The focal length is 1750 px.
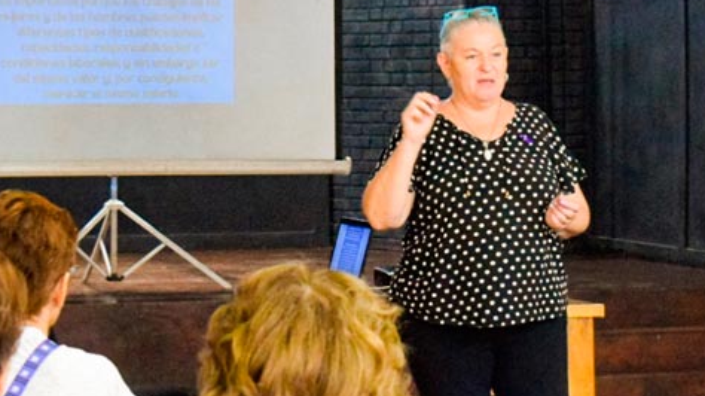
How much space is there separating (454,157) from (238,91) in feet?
11.0

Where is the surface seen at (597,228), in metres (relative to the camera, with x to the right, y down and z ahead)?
(1.25, 0.16, 8.95)

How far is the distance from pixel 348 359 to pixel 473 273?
1.42 meters

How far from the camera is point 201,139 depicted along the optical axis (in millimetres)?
6951

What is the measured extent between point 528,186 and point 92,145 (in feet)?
11.4

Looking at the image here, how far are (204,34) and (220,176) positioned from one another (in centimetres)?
210

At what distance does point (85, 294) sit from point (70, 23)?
3.46 ft

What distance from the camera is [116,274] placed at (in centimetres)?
718

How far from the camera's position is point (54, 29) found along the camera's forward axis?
22.3 ft

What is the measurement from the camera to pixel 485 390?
3.69 m

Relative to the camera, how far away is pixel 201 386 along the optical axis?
233 cm

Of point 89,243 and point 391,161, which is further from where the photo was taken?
point 89,243

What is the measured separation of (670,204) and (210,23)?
2548mm

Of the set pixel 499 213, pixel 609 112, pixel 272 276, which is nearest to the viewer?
pixel 272 276

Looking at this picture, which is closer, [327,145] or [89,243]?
[327,145]

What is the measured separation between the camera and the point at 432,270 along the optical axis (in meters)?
3.66

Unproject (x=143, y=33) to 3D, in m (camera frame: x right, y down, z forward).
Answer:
(-0.81, -0.64, 6.85)

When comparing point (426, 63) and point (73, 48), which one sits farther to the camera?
point (426, 63)

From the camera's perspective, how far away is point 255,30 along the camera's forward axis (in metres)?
6.95

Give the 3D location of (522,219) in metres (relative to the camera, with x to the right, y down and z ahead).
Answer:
(0.36, 0.05, 3.67)

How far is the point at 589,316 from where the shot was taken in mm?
4478

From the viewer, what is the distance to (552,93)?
885 cm

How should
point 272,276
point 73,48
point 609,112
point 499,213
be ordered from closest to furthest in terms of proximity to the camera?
point 272,276 → point 499,213 → point 73,48 → point 609,112
